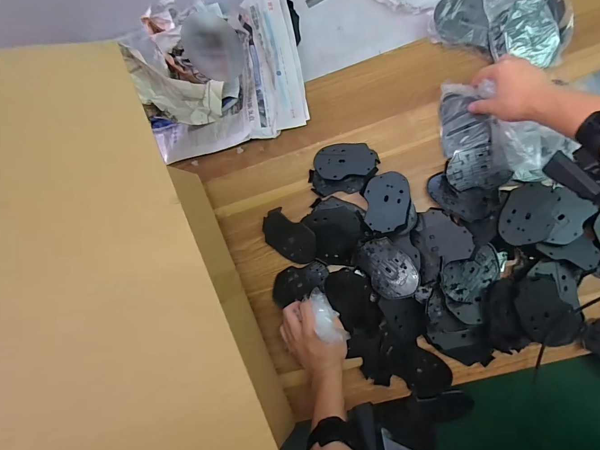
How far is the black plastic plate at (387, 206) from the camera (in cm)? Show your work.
Edge pixels: (387, 171), (387, 233)
Physical size ≈ 10.5 cm
Apparent size = 233 - 171 = 62 px
Focal length ≈ 320 px
Depth = focal length * physical size / apparent size = 320 * 10.5 / 62 = 54.2 cm
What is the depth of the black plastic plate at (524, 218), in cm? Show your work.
Edge pixels: (528, 183), (528, 244)
Physical size ≈ 10.0 cm
Apparent size = 244 - 183 = 61 px
Depth = focal length * physical size / apparent size = 320 * 10.0 / 61 = 52.5 cm
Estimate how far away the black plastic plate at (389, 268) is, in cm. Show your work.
Edge pixels: (371, 239), (409, 297)
Physical size ≈ 11.4 cm
Apparent size = sqrt((409 - 371)^2 + (297 - 239)^2) = 69 px
Depth = focal length * physical size / apparent size = 320 * 11.4 / 69 = 52.9 cm
